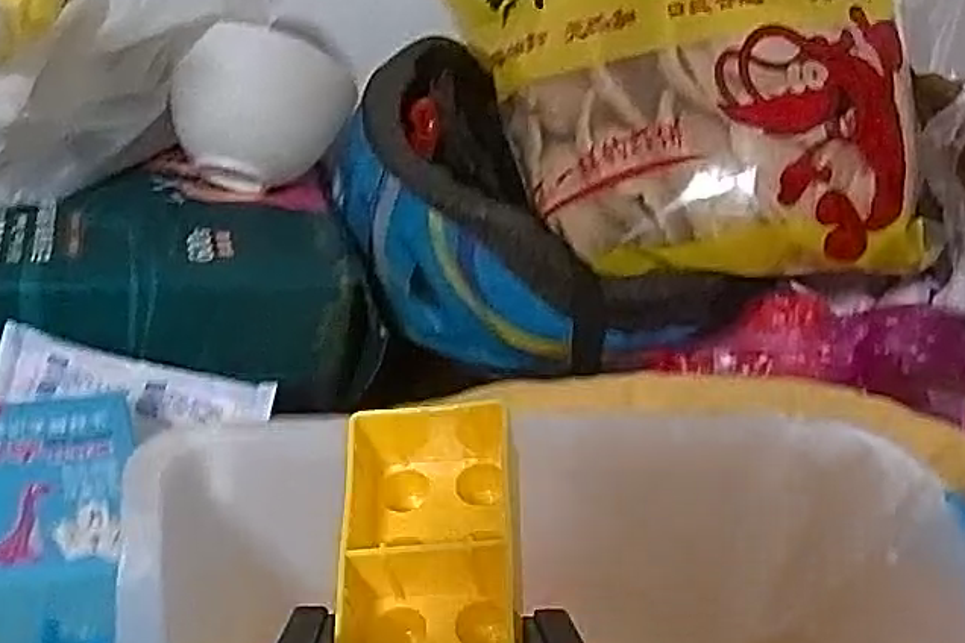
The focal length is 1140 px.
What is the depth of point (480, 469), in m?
0.169
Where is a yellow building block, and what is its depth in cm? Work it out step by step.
Pixel: (431, 580)
Opposite edges: (336, 574), (520, 571)
Size in the image = √((520 - 336)² + (574 - 571)²) = 184 px
True size ≈ 2.5 cm
Depth = focal length · true size / size in the image = 1140 · 2.5 / 184 = 15.5 cm
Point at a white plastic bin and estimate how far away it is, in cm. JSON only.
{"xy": [886, 519], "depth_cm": 39.4}
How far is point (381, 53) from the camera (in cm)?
67.5
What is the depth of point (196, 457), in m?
0.344
